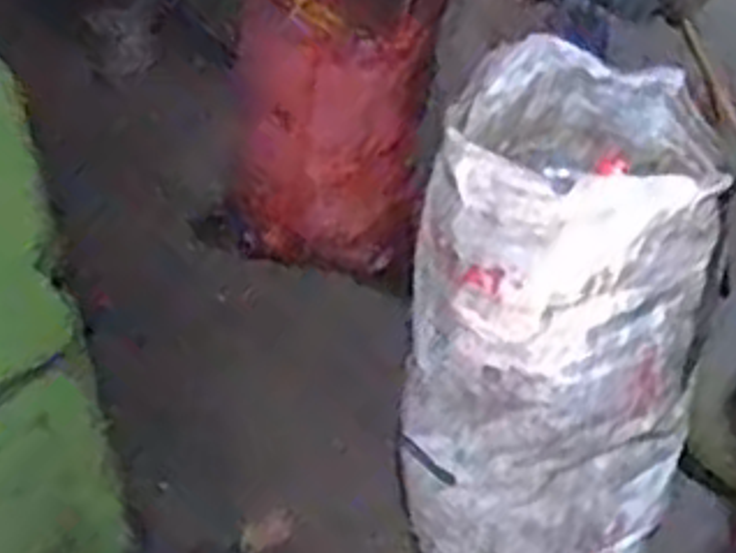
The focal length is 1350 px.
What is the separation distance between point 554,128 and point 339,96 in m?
0.792

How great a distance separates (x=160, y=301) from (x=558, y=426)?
117.2cm

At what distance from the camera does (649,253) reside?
1388 millimetres

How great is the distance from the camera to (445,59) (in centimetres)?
234.4

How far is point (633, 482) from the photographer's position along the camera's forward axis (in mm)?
1627

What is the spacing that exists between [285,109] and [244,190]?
170 mm

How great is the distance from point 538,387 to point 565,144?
33.4cm

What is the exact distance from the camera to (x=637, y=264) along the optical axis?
55.16 inches

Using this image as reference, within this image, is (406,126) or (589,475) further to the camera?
(406,126)

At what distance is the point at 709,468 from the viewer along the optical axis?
180.0cm

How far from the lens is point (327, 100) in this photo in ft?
7.814

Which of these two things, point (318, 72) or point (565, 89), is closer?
point (565, 89)

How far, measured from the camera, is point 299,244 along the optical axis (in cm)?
249.5

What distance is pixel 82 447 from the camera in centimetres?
176.3

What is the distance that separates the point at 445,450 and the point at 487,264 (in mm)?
308

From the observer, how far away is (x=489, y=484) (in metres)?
1.645

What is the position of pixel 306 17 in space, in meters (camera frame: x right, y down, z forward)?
(-0.100, -0.437, 2.317)

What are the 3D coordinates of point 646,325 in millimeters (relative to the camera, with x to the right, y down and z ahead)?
(309, 54, 1478)

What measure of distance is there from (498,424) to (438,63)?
957mm

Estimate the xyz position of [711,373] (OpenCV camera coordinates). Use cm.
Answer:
(46.0, 13.1, 177.4)
